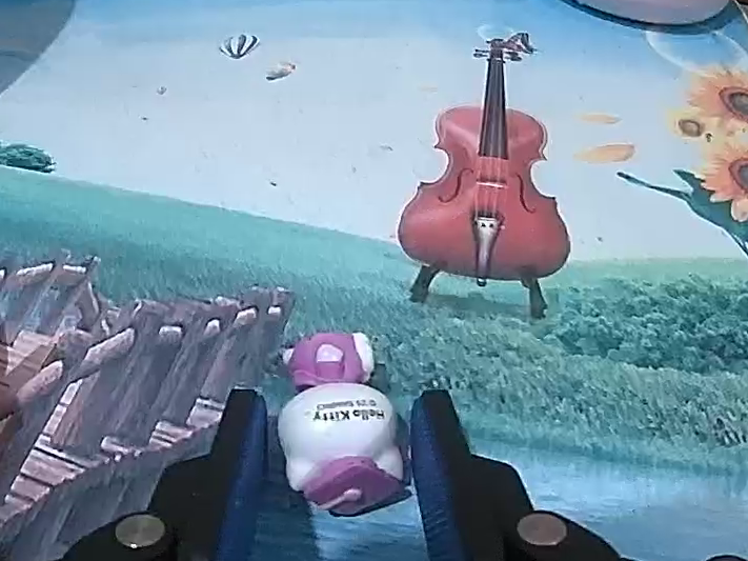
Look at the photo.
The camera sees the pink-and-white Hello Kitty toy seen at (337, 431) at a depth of 11 cm.
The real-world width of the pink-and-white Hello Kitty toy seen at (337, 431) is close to 2 cm.
